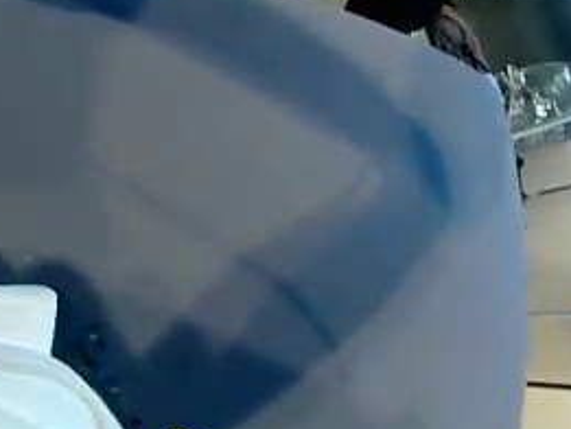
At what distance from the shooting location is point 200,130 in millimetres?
364

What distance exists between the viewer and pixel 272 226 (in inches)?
15.08

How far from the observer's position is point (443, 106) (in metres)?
0.564

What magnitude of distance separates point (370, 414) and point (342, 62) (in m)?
0.349

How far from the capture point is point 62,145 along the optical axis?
30.0 centimetres

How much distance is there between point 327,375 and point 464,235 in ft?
0.860

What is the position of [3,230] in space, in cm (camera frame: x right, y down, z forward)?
(-18.6, 0.9, 26.6)

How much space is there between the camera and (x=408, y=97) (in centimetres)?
52.5

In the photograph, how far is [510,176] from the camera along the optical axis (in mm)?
638

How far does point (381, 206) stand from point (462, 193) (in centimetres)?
15.8

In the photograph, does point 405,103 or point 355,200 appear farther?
point 405,103

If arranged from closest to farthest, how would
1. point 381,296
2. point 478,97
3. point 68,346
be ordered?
point 68,346
point 381,296
point 478,97

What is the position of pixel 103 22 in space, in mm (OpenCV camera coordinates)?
(-138, -162, 337)

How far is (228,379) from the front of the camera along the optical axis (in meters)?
0.337

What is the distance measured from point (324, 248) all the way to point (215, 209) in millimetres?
109

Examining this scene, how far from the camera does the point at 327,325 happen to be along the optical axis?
1.300 ft

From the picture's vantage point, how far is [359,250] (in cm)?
43.2

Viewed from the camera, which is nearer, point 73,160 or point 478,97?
point 73,160

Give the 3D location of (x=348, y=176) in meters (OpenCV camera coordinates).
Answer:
(0.062, -0.036, 0.442)

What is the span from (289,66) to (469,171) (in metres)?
0.282

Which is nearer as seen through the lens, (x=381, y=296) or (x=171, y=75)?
(x=171, y=75)

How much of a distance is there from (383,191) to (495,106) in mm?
336

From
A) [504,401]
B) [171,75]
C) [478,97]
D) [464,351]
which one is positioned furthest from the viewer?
[478,97]
